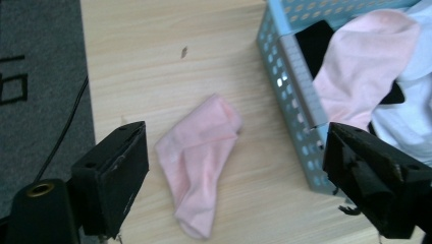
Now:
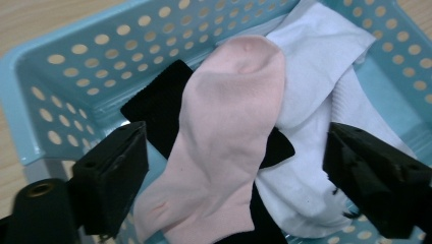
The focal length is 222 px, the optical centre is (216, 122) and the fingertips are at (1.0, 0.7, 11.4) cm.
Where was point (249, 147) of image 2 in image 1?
[380, 82]
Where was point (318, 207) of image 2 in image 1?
[418, 140]
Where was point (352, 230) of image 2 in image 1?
out of view
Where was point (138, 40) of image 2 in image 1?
out of view
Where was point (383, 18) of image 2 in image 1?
out of view
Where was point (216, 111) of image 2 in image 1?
[357, 55]
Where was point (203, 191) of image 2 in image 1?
[344, 102]
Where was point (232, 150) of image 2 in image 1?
[368, 81]
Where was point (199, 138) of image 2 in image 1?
[344, 70]
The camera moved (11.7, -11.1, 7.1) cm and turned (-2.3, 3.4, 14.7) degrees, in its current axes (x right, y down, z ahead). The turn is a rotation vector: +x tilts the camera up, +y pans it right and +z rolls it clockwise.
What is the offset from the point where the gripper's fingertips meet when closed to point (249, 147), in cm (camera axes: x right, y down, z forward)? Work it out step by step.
Match in image 1: (380, 82)
Lens distortion: small
Corrected for the turn = (380, 82) rotated by (2.3, -3.4, -14.7) degrees = (346, 37)
Parallax in y = 37 - 147 = -110 px
Pixels from centre = 37 - 122 = -85 px
Depth = (focal length * move down - pixels from centre * move ahead) / parallax = (222 * (-11.1) - (-85) * 7.1) / (-110) = (-2464.2 - (-603.5)) / (-110) = -1860.7 / (-110) = 16.9 cm
Right of the camera = (x - centre x) * depth / focal length = (249 - 216) * 16.9 / 222 = 2.5 cm
Down from the camera = (y - centre y) * depth / focal length = (147 - 122) * 16.9 / 222 = 1.9 cm
Offset = (right, down, depth) - fingertips = (2.5, 1.9, 16.9) - (1.0, 0.7, 11.4) = (1.5, 1.2, 5.5) cm
Between the fingers? no
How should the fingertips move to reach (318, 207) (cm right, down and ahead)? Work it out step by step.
Match in image 1: (418, 140)
Lens distortion: small
Corrected for the turn = (418, 140) rotated by (2.3, -3.4, -14.7) degrees = (393, 83)
Parallax in y = 83 - 207 = -124 px
Pixels from centre = 83 - 122 = -39 px
Depth = (focal length * move down - pixels from centre * move ahead) / parallax = (222 * (-11.1) - (-39) * 7.1) / (-124) = (-2464.2 - (-276.9)) / (-124) = -2187.3 / (-124) = 17.6 cm
Right of the camera ≈ 8.2 cm
Down from the camera ≈ 6.9 cm
Offset = (right, down, depth) - fingertips = (8.2, 6.9, 17.6) - (1.0, 0.7, 11.4) = (7.2, 6.2, 6.2) cm
Between the fingers? no
